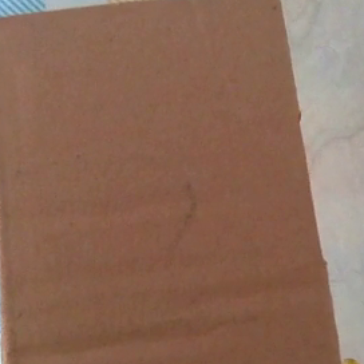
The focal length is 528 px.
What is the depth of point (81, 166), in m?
0.07
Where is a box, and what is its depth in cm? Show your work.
Location: (159, 293)
Endpoints: (2, 313), (327, 280)
Size in pixels = √((327 - 2)² + (313 - 280)²) = 327 px
Actual size ≈ 4.1 cm
Distance = focal length · actual size / size in pixels = 528 · 4.1 / 327 = 6.6 cm
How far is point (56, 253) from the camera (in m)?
0.07
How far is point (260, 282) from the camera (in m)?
0.07
